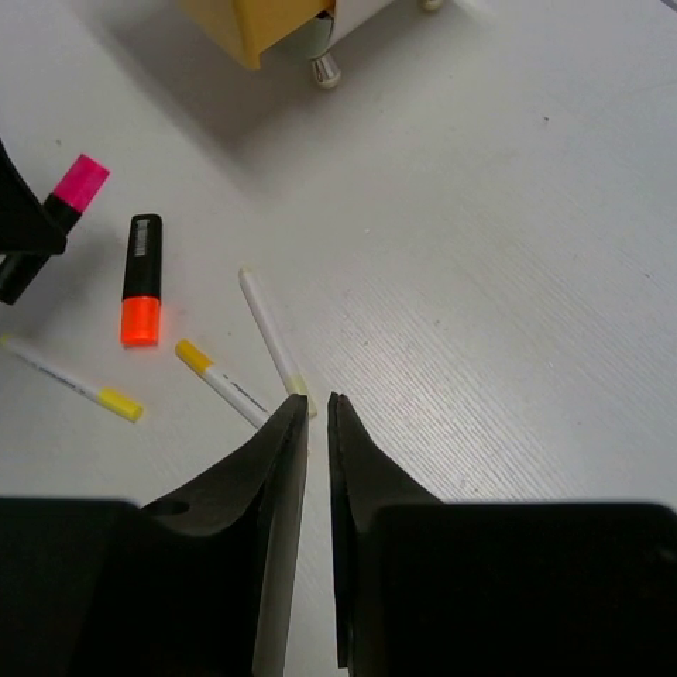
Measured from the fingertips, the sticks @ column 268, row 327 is 0.254 metres away.
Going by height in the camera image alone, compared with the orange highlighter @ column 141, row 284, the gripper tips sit lower.
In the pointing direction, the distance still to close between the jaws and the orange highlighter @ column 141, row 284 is 0.207 metres.
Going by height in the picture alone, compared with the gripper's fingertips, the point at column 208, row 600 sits lower.
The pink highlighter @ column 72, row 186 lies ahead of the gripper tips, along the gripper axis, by 0.209 metres.
